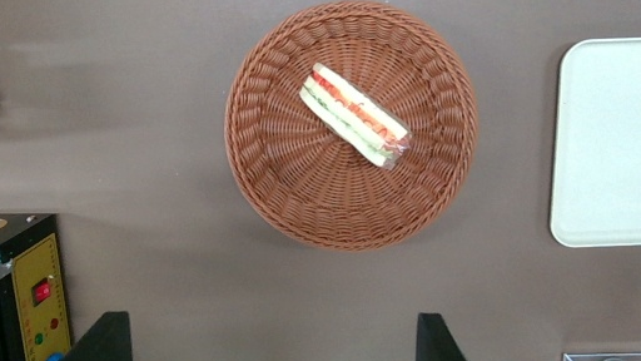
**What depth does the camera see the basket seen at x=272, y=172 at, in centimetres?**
61.5 centimetres from the camera.

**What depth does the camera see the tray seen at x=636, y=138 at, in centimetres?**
61.0 centimetres from the camera.

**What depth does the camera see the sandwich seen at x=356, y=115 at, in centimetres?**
51.9 centimetres from the camera.

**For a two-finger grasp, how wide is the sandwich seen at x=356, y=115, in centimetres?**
4.9 centimetres

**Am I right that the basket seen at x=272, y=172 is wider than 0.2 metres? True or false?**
True.

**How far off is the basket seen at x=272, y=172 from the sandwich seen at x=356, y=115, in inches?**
About 5.9 inches.

